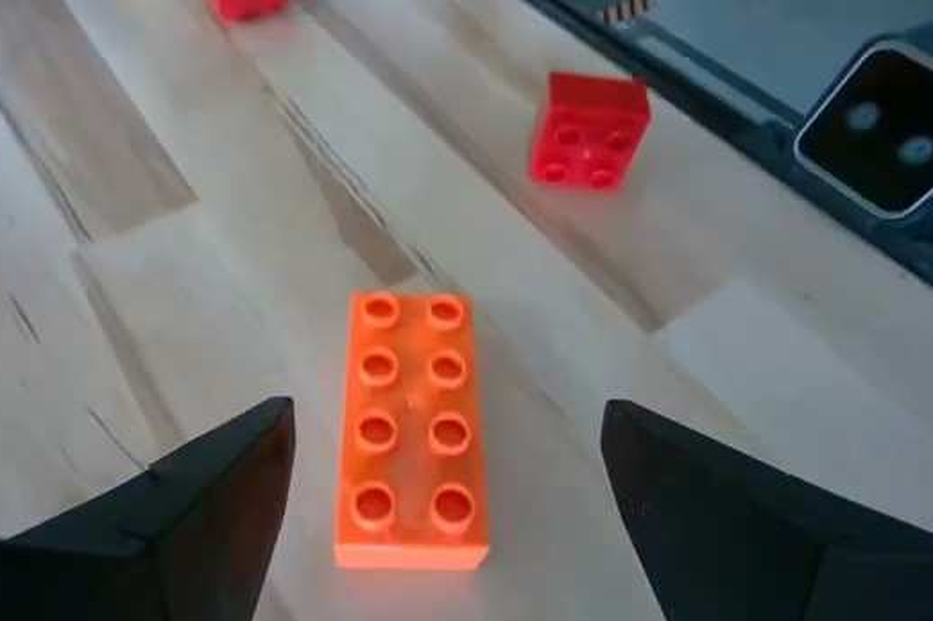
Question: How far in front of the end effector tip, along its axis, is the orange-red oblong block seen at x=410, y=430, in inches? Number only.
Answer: 0.6

